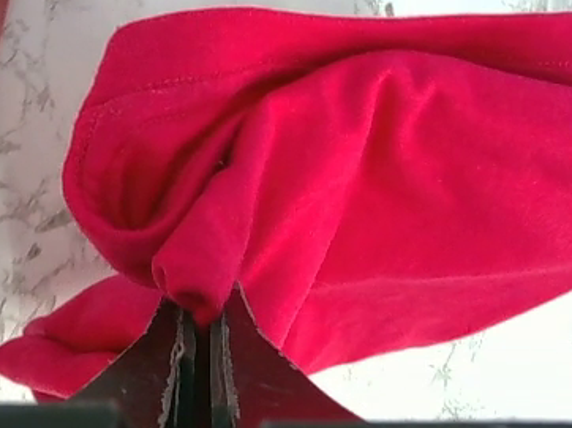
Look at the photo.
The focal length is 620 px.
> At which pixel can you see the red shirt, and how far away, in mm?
[392, 182], 176 millimeters
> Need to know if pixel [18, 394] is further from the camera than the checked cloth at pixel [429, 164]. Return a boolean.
No checked cloth visible
